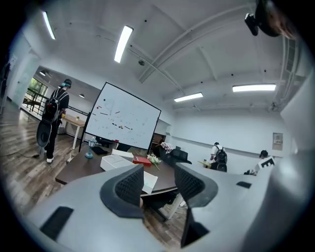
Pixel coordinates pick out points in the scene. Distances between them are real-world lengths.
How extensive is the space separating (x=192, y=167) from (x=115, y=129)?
51.39 inches

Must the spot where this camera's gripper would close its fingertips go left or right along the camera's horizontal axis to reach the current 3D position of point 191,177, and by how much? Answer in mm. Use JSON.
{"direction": "right", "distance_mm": 25}

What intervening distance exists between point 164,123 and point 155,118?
3358 mm

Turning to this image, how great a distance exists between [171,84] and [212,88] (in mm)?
1675

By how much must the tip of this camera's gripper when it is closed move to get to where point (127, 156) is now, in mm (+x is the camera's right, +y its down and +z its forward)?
(-356, 284, 660)

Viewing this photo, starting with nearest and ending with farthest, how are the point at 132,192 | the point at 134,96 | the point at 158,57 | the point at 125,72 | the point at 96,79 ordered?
the point at 132,192 < the point at 134,96 < the point at 158,57 < the point at 96,79 < the point at 125,72

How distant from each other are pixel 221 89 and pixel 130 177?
3309 mm

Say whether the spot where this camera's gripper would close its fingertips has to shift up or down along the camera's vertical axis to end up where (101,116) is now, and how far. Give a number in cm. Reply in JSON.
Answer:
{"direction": "up", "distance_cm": 20.6}

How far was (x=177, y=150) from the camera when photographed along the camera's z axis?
1324 millimetres

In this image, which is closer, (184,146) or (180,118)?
(184,146)

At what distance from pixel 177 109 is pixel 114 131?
12.748ft

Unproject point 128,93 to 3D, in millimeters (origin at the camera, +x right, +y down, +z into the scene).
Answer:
(-528, -599, 1220)

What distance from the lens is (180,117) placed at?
4.30 m

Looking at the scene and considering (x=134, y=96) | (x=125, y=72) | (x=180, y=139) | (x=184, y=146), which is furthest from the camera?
(x=180, y=139)

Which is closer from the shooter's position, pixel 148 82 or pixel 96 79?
pixel 96 79

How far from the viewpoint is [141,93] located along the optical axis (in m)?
3.36

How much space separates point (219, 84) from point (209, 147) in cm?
242.2

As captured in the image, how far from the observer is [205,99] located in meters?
2.90

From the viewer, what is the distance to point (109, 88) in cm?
103.8

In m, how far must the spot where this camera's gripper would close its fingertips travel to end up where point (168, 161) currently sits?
1.31

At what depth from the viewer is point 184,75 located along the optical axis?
2.36 m

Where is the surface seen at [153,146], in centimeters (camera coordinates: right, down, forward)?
(-27.9, 130.3, 472.9)

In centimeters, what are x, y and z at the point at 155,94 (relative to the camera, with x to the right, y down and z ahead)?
(-12.4, -170.6, 379.7)

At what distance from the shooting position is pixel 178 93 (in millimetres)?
3349

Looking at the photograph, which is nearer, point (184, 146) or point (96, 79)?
point (96, 79)

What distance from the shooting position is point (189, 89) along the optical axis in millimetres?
2726

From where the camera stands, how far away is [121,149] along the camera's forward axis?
145.6 cm
